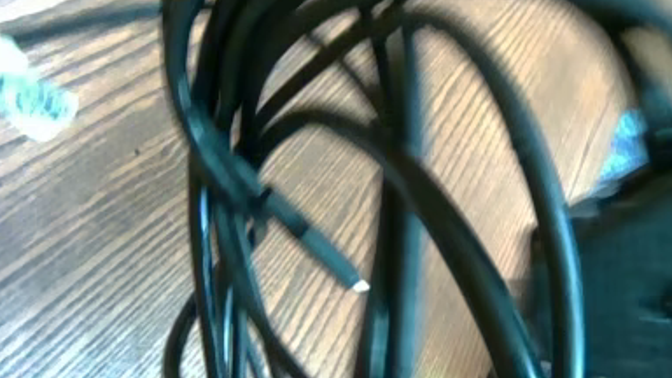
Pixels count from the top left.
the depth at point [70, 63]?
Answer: 23.7 centimetres
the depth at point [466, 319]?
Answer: 42.3 centimetres
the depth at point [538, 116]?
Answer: 55.0 centimetres
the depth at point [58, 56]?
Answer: 23.4 centimetres
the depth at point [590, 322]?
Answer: 7.4 centimetres
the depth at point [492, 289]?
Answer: 7.1 centimetres
